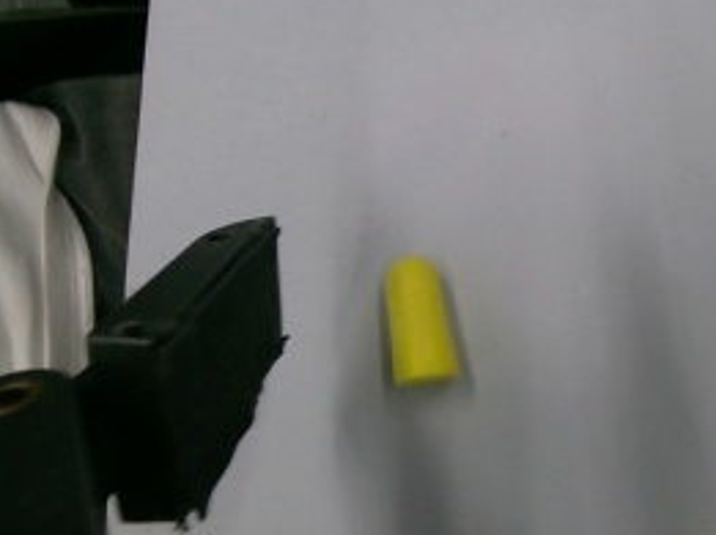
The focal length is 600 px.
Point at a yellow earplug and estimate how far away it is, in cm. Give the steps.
Position in the image: (421, 322)
Endpoints: (407, 259), (427, 381)
Apparent size = √((427 − 407)² + (381 − 259)²) = 124 px
Physical size ≈ 2.4 cm
Depth = focal length × physical size ÷ apparent size = 600 × 2.4 ÷ 124 = 11.6 cm
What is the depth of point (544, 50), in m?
0.140
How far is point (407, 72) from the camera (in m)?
0.141
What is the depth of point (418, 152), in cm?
13.5
